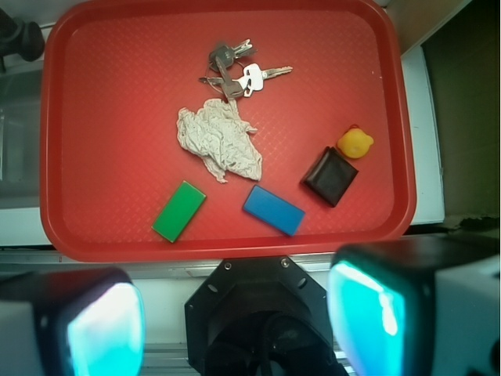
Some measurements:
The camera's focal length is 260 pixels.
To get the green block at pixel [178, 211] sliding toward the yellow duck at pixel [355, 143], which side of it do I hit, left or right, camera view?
left
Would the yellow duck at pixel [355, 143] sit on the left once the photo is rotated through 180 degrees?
yes
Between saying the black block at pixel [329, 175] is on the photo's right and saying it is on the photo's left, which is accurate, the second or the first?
the first
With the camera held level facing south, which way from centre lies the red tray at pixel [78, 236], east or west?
east
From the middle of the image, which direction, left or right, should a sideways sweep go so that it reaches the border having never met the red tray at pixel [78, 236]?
right
